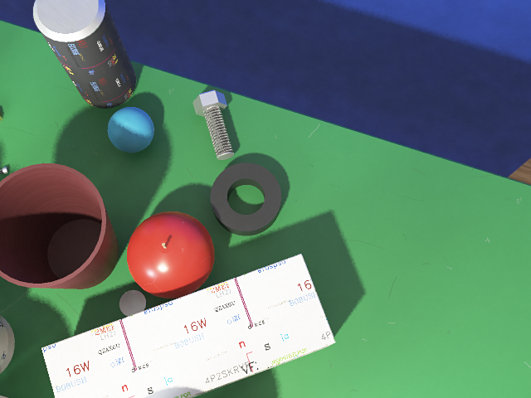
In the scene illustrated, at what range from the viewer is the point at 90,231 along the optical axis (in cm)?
58.8

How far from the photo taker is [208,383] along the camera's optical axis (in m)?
0.492

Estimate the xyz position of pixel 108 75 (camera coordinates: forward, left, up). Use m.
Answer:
(0.561, 0.129, 0.102)

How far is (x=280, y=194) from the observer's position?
0.582 m

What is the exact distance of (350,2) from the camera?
1015 millimetres

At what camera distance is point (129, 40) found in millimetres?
1408

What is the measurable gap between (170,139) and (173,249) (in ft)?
0.429

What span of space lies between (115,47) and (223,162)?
0.137 meters

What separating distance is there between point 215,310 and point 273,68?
0.873m

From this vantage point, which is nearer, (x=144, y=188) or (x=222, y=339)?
(x=222, y=339)

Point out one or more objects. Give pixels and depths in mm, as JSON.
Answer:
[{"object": "box", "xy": [197, 339], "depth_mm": 500}, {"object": "can", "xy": [88, 49], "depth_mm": 513}]

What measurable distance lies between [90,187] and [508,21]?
2.227 ft

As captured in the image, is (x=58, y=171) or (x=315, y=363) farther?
(x=315, y=363)

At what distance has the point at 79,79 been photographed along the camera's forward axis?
0.560 metres

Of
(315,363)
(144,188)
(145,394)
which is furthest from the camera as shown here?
(144,188)

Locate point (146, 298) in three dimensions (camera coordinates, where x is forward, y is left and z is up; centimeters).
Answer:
(57.8, 10.0, -8.4)

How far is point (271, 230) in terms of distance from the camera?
593 mm

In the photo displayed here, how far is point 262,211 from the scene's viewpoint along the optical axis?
0.578 metres
